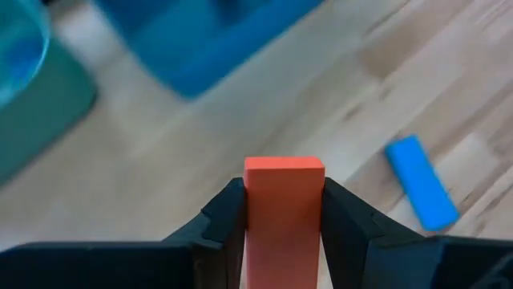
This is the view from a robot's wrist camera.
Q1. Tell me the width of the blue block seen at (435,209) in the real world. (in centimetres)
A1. roughly 2.8 centimetres

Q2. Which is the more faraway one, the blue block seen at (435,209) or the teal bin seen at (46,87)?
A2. It would be the blue block.

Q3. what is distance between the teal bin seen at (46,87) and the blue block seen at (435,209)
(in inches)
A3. Somewhere around 11.8 inches.

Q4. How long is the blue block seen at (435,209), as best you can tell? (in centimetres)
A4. I make the blue block seen at (435,209) about 7.7 centimetres.

